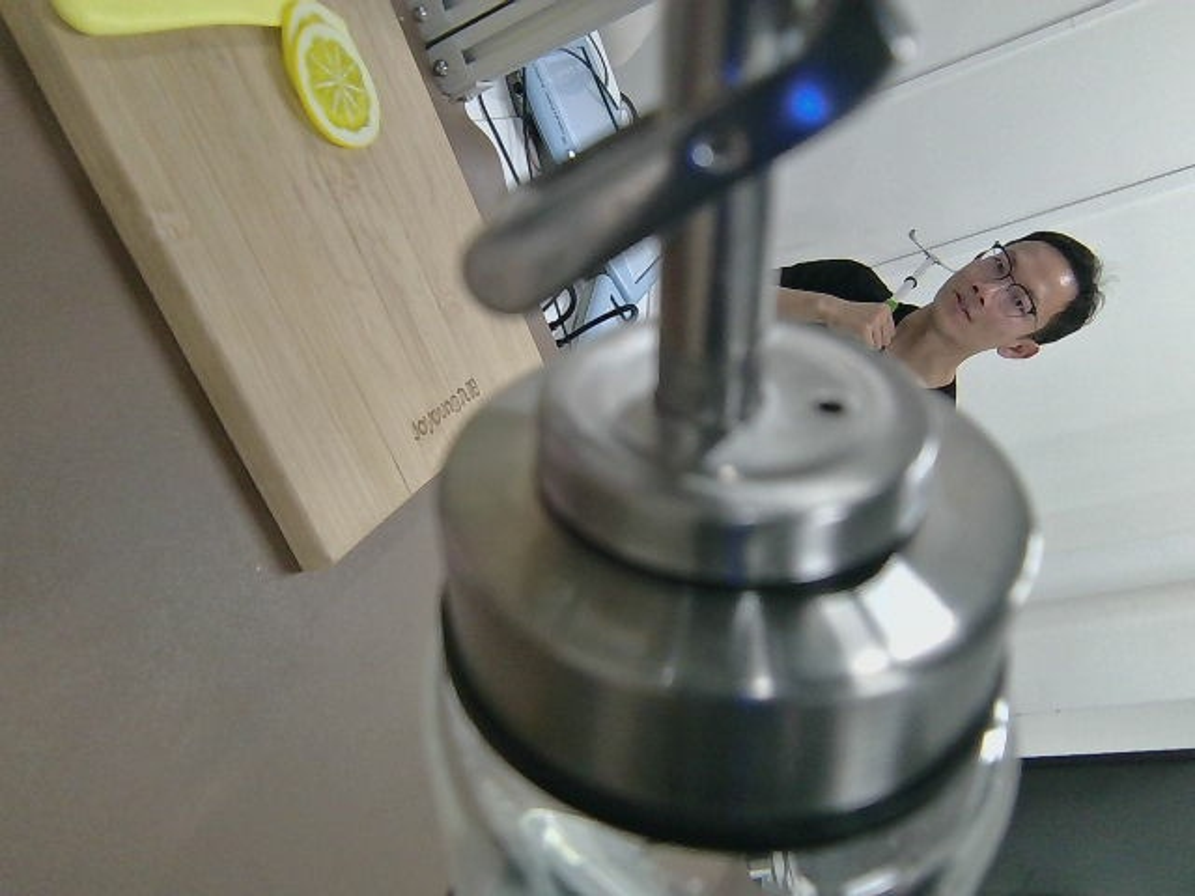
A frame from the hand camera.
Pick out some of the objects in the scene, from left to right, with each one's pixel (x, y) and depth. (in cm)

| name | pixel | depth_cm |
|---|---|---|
| wooden cutting board | [312, 288] | 37.7 |
| yellow lemon slice | [331, 79] | 40.7 |
| black frame eyeglasses | [994, 264] | 151.9 |

